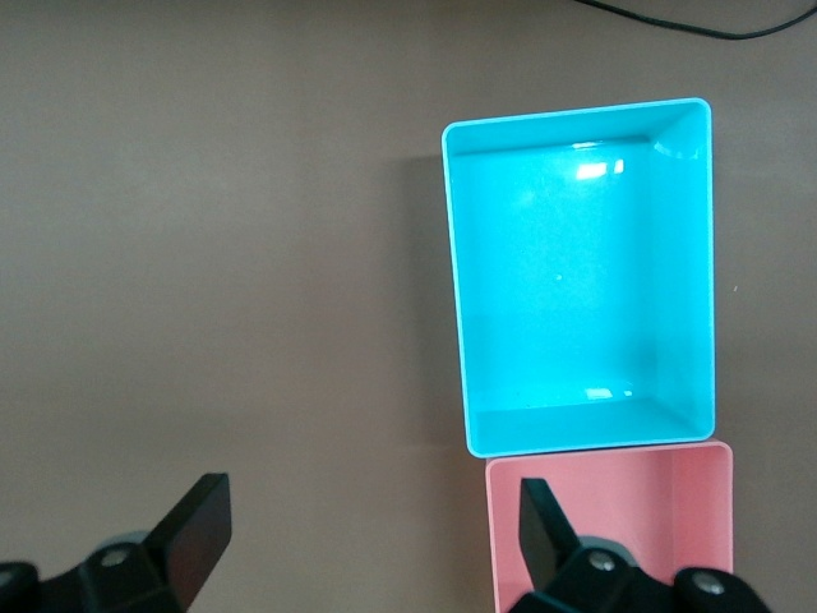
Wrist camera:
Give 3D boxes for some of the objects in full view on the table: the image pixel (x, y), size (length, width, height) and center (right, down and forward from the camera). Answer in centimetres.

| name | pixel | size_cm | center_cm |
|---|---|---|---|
| blue plastic bin | [581, 242] | [31.8, 23.3, 9.4] | [16.7, -2.5, 50.5] |

